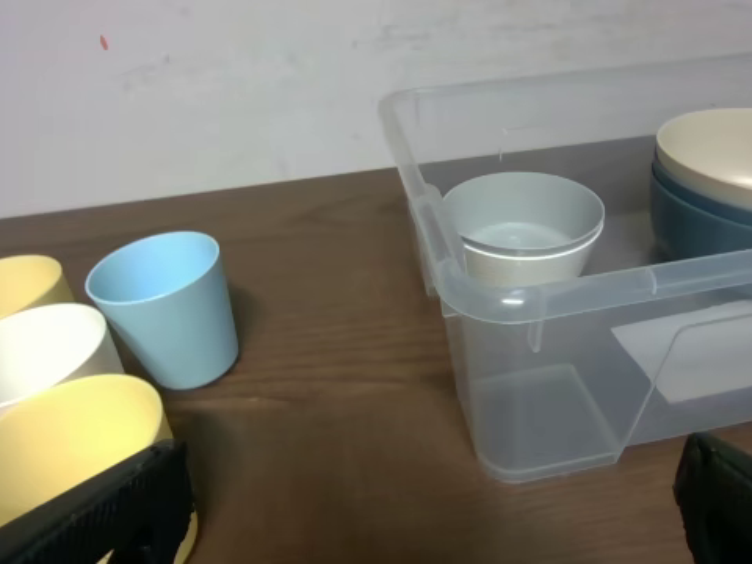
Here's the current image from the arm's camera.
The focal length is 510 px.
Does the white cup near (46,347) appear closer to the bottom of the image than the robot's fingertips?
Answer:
no
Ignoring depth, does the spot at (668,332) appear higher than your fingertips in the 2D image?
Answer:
yes
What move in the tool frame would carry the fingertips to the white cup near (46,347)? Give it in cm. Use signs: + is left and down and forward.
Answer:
[21.2, 8.5, 16.7]
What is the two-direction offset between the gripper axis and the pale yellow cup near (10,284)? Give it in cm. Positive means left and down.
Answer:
[26.3, 7.0]
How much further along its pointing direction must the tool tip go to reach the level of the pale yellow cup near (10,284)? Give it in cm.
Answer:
21.6
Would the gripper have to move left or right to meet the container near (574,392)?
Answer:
right
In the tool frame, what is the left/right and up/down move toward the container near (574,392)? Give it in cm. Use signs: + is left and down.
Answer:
[-6.8, 7.0]
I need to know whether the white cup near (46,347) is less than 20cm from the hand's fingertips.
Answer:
no
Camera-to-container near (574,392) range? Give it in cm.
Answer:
22.5
